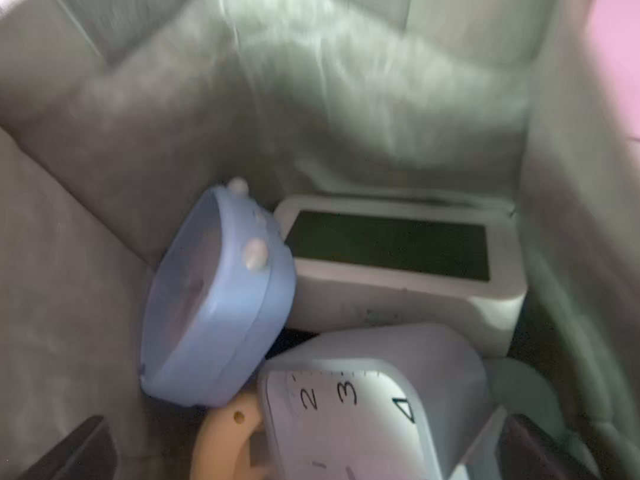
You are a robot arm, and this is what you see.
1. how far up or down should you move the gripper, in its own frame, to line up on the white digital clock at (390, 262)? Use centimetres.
down: 2.1
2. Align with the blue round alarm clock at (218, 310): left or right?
left
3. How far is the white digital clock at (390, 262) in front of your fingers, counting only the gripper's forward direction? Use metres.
0.107
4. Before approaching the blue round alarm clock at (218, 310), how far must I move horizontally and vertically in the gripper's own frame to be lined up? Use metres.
left: 0.040, down: 0.026
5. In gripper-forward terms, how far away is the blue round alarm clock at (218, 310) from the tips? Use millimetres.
78
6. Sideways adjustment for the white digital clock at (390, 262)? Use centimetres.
right: 4.1
